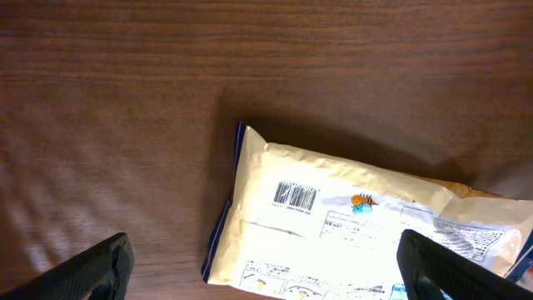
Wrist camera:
Question: By how much should the gripper move forward to bring its tips level with the barcode at pixel (296, 195)?
Answer: 7.2 centimetres or so.

Question: how much do we shift the wrist sideways to center the fingers on the barcode at pixel (296, 195)
Answer: Around 1.9 centimetres to the right.

